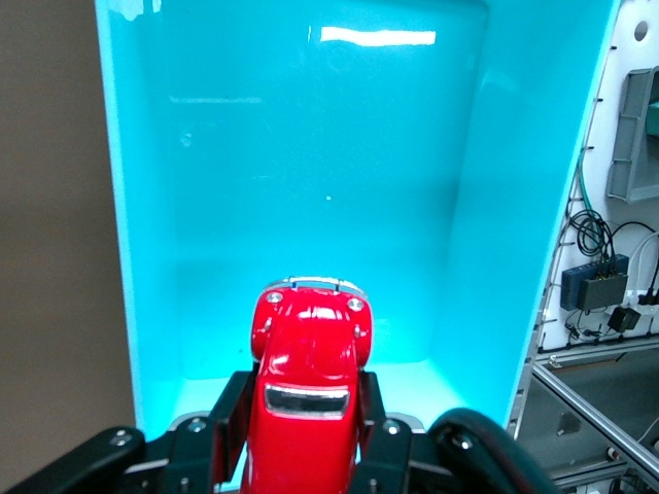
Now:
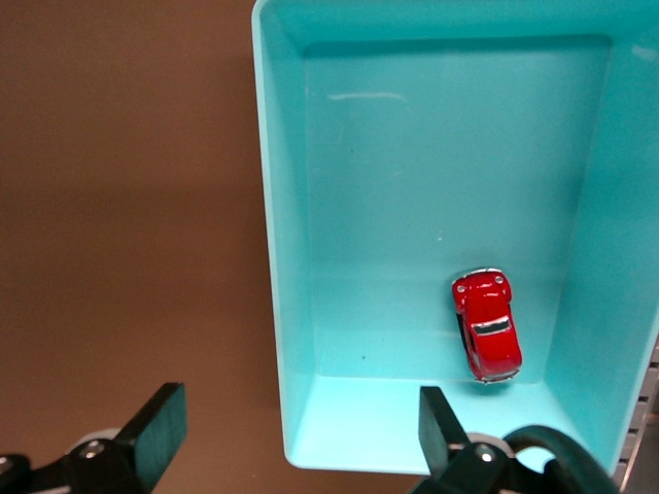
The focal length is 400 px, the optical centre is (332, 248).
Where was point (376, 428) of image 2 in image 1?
hidden
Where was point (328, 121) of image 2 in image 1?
[194, 81]
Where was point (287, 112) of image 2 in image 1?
[136, 51]
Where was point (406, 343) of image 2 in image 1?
hidden
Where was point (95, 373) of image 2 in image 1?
out of view
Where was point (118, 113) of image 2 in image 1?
out of view
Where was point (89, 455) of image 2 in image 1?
on the gripper
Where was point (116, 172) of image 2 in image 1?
out of view
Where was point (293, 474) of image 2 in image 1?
out of view
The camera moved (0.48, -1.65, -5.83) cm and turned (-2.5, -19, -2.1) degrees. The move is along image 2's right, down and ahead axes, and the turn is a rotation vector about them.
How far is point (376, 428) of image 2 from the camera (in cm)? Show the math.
Same point in image 1: hidden, so can't triangulate
Estimated depth ≈ 32.9 cm
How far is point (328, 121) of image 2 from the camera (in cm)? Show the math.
Same point in image 1: (194, 81)
Lens distortion: small
With the camera's turn undone = (194, 81) rotated by (2.5, 19, 2.1) degrees = (337, 67)
Disparity in y = 67 - 121 = -54 px
Pixels from centre = 67 - 248 = -181 px
Depth = (focal length · move down - pixels from centre · move ahead) / disparity = (400 · (-1.65) - (-181) · (-5.83)) / (-54) = (-660 - 1055.23) / (-54) = -1715.23 / (-54) = 31.8 cm
